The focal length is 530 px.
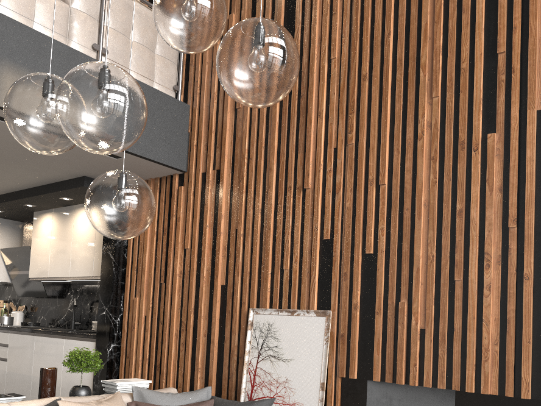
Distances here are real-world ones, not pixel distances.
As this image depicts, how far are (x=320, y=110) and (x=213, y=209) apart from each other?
1.21 m

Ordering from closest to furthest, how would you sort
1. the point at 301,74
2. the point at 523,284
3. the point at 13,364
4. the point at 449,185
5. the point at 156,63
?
the point at 523,284, the point at 449,185, the point at 301,74, the point at 156,63, the point at 13,364

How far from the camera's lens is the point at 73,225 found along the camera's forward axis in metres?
5.91

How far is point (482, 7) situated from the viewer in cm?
347

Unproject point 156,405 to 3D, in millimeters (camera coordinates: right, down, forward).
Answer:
(-773, 1354, 3428)

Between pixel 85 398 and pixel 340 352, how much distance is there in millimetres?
1713

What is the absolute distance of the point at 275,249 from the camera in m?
4.07

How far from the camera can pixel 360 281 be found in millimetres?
3573

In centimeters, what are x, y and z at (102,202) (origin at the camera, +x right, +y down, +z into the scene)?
(-55, 0, 174)

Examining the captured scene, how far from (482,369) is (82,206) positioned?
14.6 ft

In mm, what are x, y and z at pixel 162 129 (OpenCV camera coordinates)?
(-910, -610, 4654)

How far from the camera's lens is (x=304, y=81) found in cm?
421

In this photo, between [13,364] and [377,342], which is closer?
[377,342]

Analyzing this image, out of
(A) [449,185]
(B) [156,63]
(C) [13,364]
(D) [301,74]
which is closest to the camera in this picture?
(A) [449,185]

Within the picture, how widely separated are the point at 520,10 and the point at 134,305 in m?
3.73

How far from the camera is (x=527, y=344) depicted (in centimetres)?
285

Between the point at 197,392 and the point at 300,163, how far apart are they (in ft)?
6.06

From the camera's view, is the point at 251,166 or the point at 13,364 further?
the point at 13,364

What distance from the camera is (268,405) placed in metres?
3.40

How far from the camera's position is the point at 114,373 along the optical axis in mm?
4851

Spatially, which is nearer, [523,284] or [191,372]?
[523,284]

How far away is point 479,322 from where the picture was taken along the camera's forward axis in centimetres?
305

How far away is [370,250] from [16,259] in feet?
16.4
